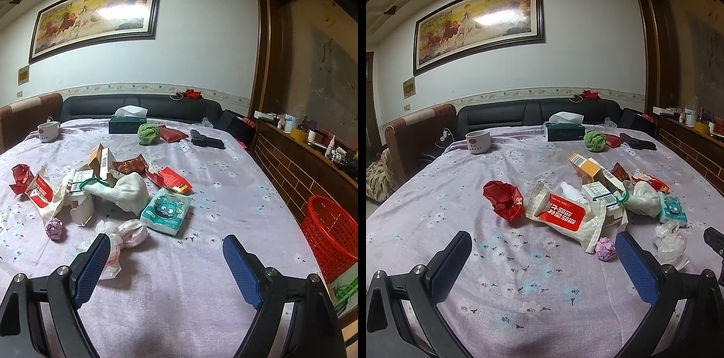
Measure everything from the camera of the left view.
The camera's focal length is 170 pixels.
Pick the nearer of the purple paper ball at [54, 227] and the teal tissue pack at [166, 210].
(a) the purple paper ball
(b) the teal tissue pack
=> a
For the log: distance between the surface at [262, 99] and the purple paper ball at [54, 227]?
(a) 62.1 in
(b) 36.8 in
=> a
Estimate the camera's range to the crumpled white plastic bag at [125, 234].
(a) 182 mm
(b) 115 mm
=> a
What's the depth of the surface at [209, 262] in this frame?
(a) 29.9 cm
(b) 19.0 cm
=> b
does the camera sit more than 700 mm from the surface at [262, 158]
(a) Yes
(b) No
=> a
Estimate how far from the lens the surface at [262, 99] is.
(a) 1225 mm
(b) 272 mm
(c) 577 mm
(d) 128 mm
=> a
